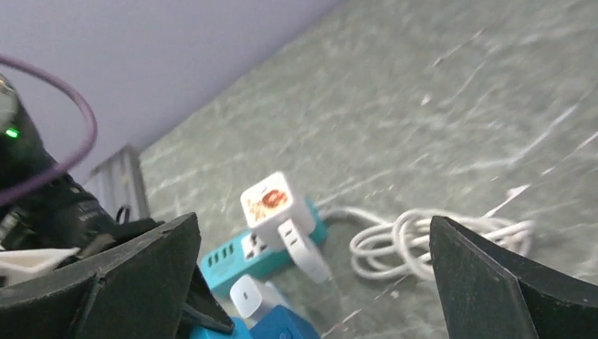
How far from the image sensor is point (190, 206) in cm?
61.9

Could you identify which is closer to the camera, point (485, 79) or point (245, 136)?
point (485, 79)

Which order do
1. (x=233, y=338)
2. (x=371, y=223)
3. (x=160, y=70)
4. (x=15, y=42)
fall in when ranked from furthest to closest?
(x=160, y=70), (x=15, y=42), (x=371, y=223), (x=233, y=338)

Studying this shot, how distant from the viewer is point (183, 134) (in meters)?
0.74

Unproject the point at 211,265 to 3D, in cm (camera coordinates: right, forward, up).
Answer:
(-10.6, 49.0, -11.7)

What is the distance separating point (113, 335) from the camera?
94 mm

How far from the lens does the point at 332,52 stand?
2.201 feet

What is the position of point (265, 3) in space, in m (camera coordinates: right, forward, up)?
(-0.059, 0.714, 0.296)

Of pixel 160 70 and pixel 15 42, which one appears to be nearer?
pixel 15 42

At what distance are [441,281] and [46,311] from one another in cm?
10.8

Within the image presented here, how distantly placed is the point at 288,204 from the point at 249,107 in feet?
1.08

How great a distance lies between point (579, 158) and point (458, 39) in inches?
9.91

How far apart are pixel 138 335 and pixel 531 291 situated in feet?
0.31

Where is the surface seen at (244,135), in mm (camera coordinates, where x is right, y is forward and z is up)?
(-88, 656, 55)

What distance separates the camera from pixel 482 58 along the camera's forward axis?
51.2 centimetres

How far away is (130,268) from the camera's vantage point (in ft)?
0.33

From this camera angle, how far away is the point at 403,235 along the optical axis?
0.38 m

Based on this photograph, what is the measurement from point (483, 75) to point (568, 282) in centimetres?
47.6

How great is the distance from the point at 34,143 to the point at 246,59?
1.843 ft

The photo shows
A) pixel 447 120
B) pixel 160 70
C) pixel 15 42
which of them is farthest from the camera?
pixel 160 70

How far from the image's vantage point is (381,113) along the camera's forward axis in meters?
0.54

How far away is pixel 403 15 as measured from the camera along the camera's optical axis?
0.64m

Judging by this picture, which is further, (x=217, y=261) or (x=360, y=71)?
(x=360, y=71)
